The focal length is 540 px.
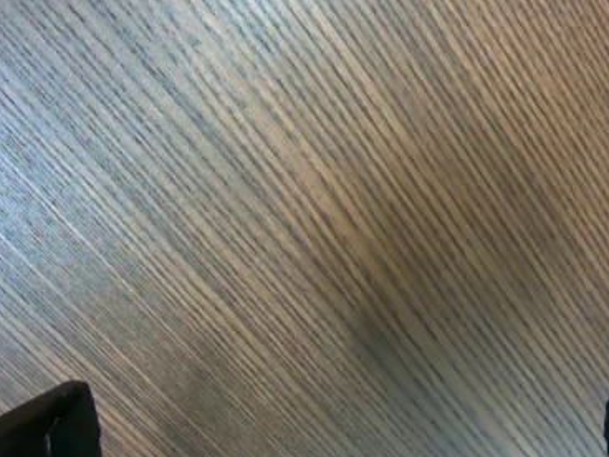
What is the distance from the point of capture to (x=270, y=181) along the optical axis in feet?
0.48

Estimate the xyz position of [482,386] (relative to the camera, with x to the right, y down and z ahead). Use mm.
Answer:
(53, 47, 154)

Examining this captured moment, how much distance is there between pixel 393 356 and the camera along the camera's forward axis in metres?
0.15

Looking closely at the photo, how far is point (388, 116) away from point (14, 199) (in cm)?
10.2

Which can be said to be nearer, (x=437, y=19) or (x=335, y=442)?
(x=437, y=19)

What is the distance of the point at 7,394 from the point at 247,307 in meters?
0.07

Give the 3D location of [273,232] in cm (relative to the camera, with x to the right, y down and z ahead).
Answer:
(-0.8, 0.1, 14.8)

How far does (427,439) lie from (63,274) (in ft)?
0.38

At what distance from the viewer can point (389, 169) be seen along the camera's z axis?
14.2 centimetres

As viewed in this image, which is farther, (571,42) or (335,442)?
(335,442)

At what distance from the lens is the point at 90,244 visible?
0.503 feet

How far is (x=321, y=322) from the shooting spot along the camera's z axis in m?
0.15

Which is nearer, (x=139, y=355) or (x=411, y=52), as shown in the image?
(x=411, y=52)

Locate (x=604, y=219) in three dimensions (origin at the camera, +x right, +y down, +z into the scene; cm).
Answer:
(8.3, -0.3, 14.0)

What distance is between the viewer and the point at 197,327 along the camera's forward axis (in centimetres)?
15.6

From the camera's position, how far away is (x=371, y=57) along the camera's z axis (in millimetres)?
136

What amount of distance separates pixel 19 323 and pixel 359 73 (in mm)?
117

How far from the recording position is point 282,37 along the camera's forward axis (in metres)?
0.14

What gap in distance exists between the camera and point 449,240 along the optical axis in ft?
0.47

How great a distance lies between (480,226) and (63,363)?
0.12 metres

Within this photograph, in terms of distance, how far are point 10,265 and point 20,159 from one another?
0.03 metres
